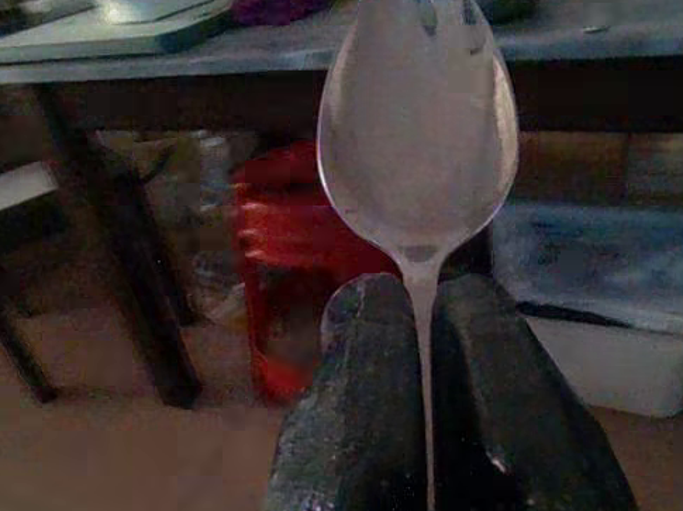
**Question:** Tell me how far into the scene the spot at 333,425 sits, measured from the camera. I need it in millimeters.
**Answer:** 61

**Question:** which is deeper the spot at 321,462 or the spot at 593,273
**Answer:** spot at 593,273

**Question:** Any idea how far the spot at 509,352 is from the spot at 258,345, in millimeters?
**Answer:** 993

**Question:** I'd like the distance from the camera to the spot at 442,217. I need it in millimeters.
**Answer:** 112

